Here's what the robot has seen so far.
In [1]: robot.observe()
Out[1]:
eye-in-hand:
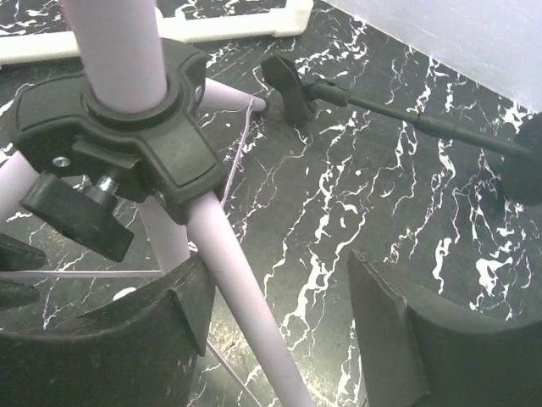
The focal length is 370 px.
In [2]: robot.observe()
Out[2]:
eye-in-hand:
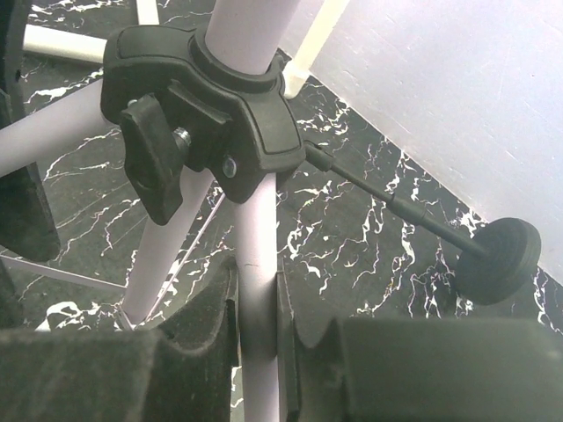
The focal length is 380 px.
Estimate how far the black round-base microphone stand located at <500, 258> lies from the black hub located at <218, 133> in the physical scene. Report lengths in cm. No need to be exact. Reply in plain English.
Measured in 3D, the distance from the black hub located at <218, 133> to the black round-base microphone stand located at <500, 258> is 42 centimeters.
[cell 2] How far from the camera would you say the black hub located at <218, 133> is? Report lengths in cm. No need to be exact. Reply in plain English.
The black hub located at <218, 133> has a depth from the camera of 10 centimeters.
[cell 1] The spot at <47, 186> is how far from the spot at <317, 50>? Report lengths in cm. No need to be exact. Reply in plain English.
Going straight from the spot at <317, 50> to the spot at <47, 186> covers 47 centimeters.
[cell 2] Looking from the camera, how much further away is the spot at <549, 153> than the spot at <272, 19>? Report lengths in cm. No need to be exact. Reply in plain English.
From the camera, the spot at <549, 153> is more distant than the spot at <272, 19> by 42 centimeters.
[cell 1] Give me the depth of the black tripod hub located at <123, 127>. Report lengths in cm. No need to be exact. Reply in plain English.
The z-distance from the camera to the black tripod hub located at <123, 127> is 10 centimeters.
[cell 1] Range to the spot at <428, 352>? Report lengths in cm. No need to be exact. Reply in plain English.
The photo places the spot at <428, 352> at a depth of 6 centimeters.
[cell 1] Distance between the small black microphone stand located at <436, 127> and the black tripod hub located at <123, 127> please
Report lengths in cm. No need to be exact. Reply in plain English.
The estimated distance from the black tripod hub located at <123, 127> to the small black microphone stand located at <436, 127> is 37 centimeters.
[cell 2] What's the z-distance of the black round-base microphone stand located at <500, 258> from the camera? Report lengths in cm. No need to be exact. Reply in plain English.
The distance from the camera to the black round-base microphone stand located at <500, 258> is 42 centimeters.
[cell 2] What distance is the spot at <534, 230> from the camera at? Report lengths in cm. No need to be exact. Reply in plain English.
The spot at <534, 230> has a depth from the camera of 42 centimeters.
